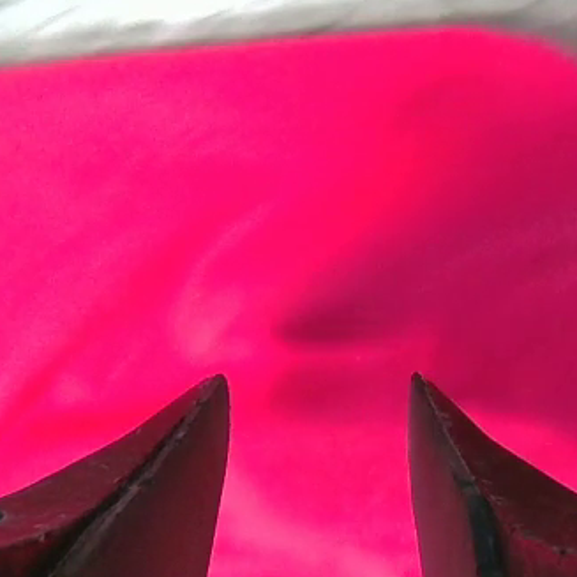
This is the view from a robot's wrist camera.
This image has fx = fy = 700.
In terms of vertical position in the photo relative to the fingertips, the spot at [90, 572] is further down.
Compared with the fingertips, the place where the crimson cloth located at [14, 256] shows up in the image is higher.
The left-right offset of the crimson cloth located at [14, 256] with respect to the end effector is 71 mm to the left.
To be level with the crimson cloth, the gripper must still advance 31 mm.
